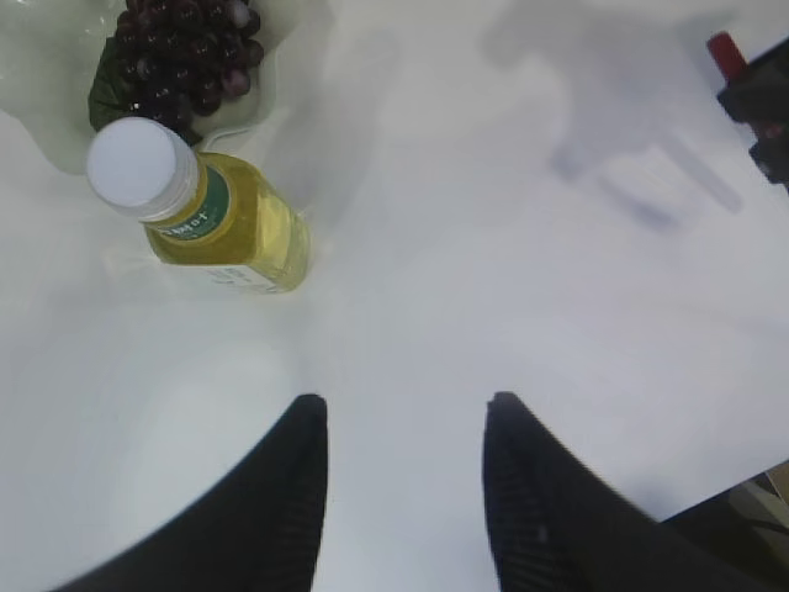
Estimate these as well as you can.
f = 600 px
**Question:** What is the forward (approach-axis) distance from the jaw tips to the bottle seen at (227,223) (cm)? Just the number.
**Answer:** 19.4

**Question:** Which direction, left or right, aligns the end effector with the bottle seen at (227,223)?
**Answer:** left

